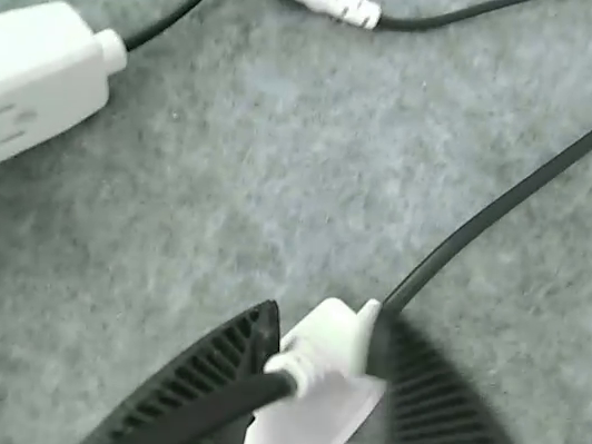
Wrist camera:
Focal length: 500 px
From where this photo was taken, how far away is the spot at pixel (98, 258)? No need to be exact. Tell me briefly.
Answer: Roughly 6 in from the viewpoint.
Camera-to-spot at pixel (518, 284) range? No need to be exact. Answer in a sentence.
Answer: That's 6 in.
How much is the distance from the spot at pixel (420, 76) to the spot at pixel (134, 374)? No need to be exact. Tell me briefly.
Answer: Around 5 in.
